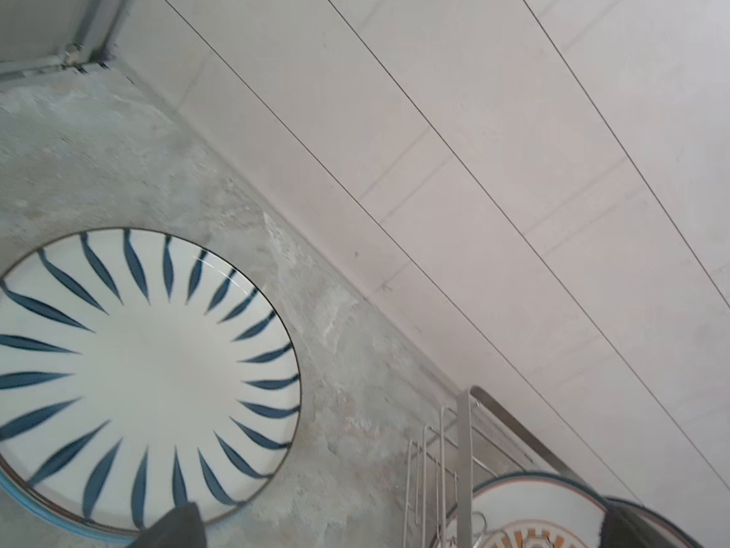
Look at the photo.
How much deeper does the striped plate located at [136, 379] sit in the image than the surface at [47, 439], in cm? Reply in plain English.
4.9 cm, approximately.
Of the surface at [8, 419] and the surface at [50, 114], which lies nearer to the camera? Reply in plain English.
The surface at [8, 419], I think.
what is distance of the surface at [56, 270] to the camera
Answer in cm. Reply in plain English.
The depth is 28.9 cm.
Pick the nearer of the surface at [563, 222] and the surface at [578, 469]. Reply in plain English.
Should be the surface at [563, 222].
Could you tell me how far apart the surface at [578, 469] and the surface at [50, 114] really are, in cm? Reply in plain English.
About 78.4 cm apart.
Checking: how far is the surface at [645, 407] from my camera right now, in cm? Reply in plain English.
Estimated at 56.8 cm.
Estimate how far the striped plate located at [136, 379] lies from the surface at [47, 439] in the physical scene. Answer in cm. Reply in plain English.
approx 5.6 cm
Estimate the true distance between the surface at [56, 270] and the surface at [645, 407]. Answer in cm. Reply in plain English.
Somewhere around 68.3 cm.
